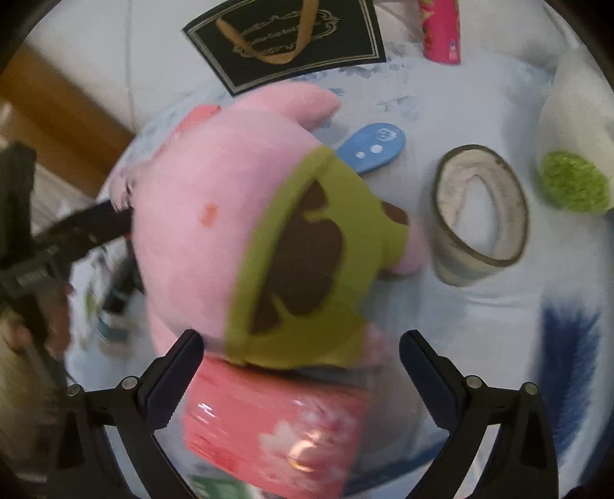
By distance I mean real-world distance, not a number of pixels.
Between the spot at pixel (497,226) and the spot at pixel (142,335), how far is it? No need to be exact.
0.39 metres
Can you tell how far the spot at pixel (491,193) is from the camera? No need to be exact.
0.15 metres
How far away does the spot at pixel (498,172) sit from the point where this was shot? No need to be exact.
0.12 metres
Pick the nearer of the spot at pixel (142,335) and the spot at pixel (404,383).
The spot at pixel (404,383)
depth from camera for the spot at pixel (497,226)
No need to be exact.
0.14 metres
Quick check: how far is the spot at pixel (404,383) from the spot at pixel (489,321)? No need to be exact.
0.08 metres
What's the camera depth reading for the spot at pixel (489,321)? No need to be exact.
0.13 metres
